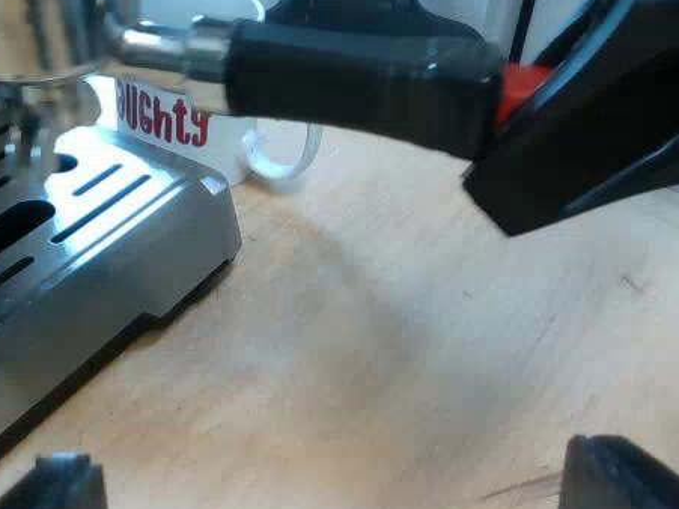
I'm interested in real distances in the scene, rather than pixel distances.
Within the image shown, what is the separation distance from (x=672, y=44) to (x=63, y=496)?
15.3 cm

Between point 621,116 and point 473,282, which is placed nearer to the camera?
point 621,116

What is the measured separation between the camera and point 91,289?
361 mm

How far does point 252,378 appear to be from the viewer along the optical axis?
40.3cm

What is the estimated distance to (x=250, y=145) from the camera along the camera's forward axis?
0.521 meters

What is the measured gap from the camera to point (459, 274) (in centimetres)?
48.8

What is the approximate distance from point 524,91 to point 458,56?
0.019 metres

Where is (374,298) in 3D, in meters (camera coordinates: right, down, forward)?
(0.018, 0.022, 0.461)

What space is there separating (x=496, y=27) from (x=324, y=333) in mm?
842

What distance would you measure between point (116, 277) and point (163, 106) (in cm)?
14.4

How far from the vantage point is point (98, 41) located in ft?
0.853

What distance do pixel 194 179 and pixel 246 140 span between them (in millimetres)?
96

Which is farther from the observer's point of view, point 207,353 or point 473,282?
point 473,282

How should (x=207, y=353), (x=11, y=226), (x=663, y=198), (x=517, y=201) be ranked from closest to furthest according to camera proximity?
(x=517, y=201) < (x=11, y=226) < (x=207, y=353) < (x=663, y=198)

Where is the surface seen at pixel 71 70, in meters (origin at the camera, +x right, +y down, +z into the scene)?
(-0.076, -0.052, 0.260)

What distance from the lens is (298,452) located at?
370 mm

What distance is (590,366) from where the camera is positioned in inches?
17.25

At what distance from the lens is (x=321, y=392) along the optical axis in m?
0.401

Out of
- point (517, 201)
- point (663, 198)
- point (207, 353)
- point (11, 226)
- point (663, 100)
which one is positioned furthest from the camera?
point (663, 198)

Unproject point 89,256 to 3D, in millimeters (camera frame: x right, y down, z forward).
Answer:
(-101, 1, 367)

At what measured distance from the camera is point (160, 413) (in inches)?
14.89

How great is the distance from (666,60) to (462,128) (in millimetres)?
53

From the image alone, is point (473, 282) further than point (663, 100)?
Yes
